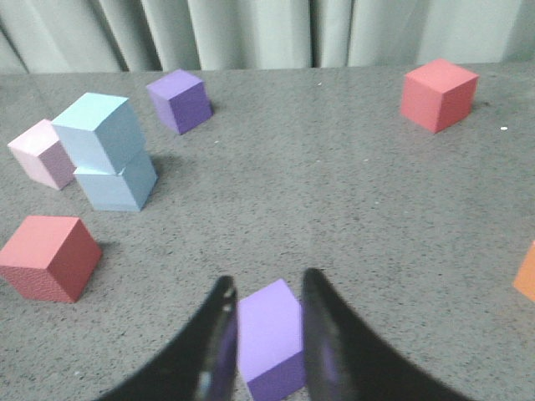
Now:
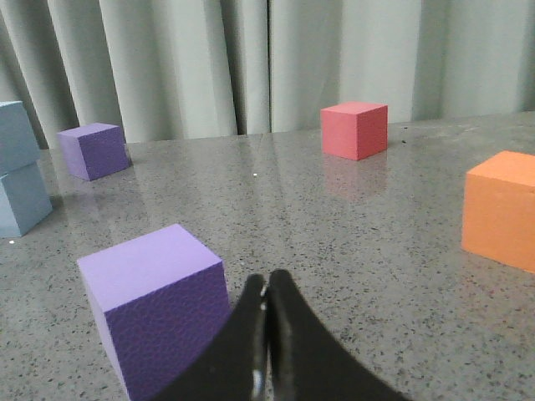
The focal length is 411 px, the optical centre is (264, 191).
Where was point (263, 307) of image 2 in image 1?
on the gripper
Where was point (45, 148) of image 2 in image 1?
[126, 70]
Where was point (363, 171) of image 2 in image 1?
[438, 154]
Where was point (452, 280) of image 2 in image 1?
[496, 322]
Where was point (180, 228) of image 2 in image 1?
[283, 283]
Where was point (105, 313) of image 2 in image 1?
[246, 381]
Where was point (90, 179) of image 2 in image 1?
[180, 133]
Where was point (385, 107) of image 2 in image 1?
[474, 79]
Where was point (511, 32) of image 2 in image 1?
out of view
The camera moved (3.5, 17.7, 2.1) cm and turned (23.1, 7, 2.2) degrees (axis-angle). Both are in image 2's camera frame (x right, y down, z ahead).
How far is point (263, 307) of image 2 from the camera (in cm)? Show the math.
Same point in image 1: it moves with the camera, so can't triangulate
Estimated depth ≈ 9.3 cm
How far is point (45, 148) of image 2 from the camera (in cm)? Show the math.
Same point in image 1: (126, 70)
Lens distortion: small
Without the rotation = (126, 70) rotated by (-23.1, -7, -2.2) degrees = (71, 244)
Parallax in y = 244 - 148 = 96 px
Pixels from centre = 244 - 191 = 53 px
Depth = (focal length × move down - pixels from centre × move ahead) / parallax = (411 × 17.7 - 53 × 2.1) / 96 = (7274.7 - 111.3) / 96 = 7163.4 / 96 = 74.6 cm
